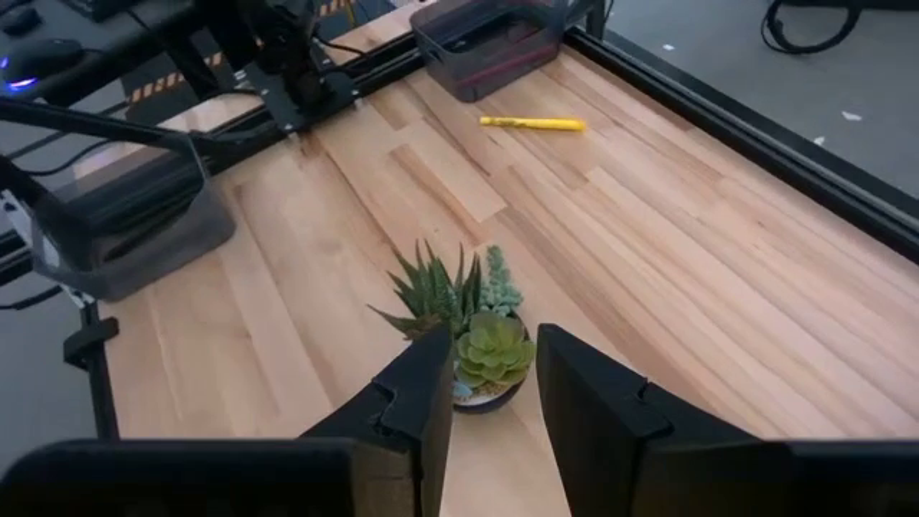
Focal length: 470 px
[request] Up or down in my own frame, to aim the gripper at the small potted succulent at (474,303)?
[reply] down
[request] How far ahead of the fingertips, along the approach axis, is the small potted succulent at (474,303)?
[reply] 258 millimetres
